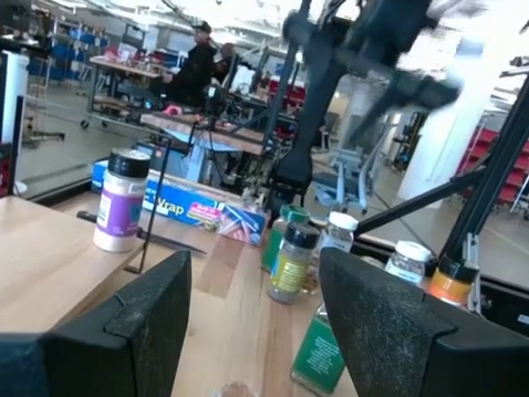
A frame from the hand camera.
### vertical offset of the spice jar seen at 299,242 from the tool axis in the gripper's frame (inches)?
down 6.0

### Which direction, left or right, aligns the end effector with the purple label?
left

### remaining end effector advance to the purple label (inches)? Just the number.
10.6

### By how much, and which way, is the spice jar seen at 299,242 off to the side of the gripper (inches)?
right 3.6

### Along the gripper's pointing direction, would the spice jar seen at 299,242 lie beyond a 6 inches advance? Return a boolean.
True

